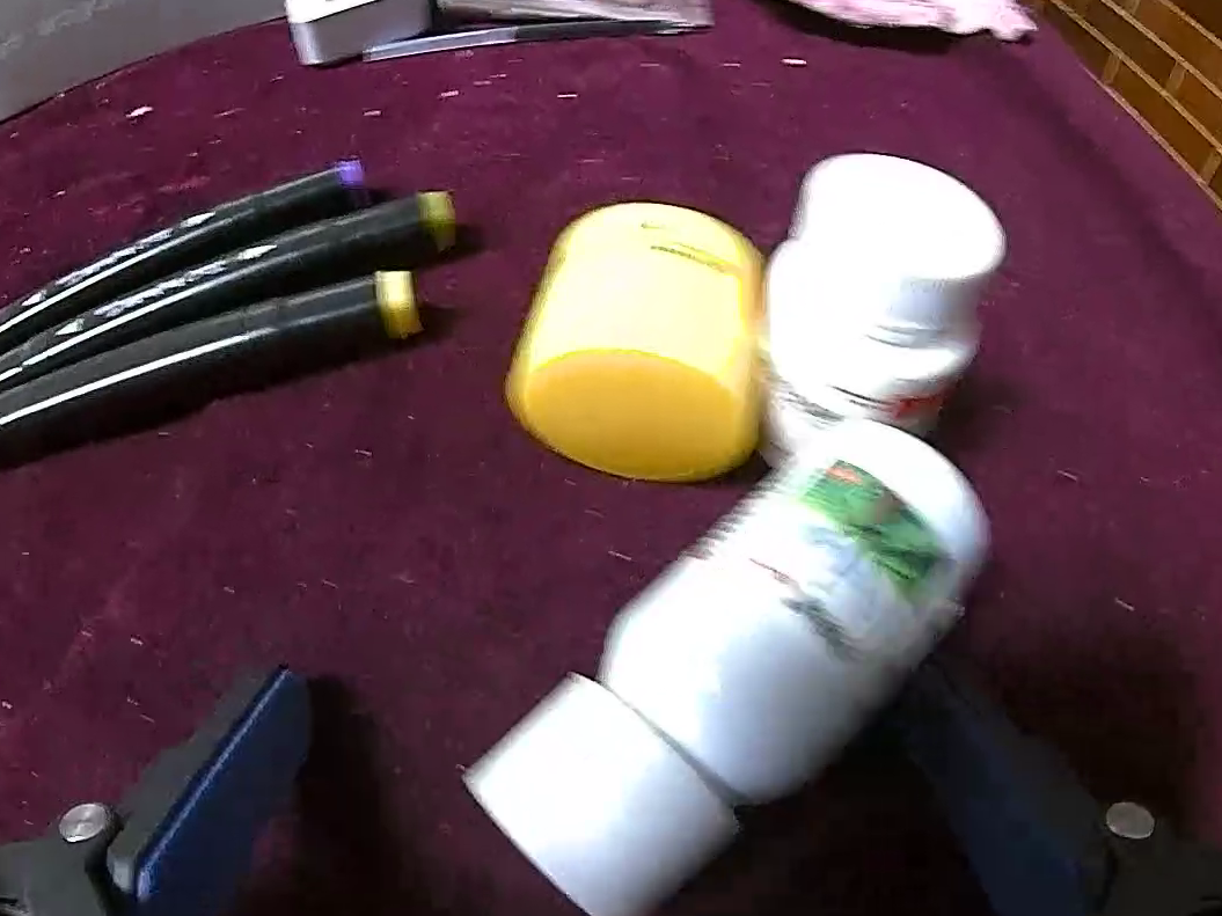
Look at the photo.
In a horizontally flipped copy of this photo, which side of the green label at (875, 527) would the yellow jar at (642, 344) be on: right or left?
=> Right
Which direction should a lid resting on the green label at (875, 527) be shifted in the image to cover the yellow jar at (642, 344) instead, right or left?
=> Left
